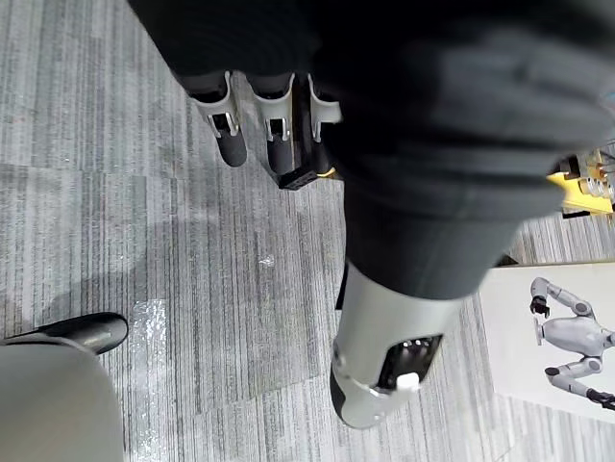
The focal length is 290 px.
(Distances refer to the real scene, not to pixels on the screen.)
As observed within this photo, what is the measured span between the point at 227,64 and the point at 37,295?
2.037 feet

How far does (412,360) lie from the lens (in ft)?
0.203

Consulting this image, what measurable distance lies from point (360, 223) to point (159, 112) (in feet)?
2.312

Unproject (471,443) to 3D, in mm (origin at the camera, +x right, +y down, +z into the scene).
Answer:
(484, 637, 894)

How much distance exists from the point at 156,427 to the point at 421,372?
648 millimetres

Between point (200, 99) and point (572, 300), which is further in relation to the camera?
point (572, 300)

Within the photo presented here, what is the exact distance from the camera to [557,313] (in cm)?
87.2

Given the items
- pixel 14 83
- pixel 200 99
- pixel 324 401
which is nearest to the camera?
pixel 200 99

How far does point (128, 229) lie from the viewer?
55.2cm

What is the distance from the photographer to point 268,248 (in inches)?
26.94

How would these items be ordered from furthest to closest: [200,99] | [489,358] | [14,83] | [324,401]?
[489,358] → [324,401] → [14,83] → [200,99]

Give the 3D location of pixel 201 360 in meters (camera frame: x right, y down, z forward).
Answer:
(-0.231, 0.246, 0.582)

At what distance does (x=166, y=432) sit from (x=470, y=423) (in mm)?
879

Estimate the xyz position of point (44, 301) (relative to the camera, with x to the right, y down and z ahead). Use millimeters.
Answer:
(-456, 106, 481)

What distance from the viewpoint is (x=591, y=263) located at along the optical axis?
803 mm

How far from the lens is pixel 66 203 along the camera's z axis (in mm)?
517

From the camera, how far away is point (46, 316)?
0.479 metres

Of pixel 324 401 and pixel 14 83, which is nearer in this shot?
pixel 14 83

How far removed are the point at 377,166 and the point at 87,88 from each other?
73.5 centimetres

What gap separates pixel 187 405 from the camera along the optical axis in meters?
0.560

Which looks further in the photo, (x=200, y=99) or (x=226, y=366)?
(x=226, y=366)

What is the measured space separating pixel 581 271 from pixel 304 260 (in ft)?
2.613

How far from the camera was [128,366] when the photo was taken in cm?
52.2
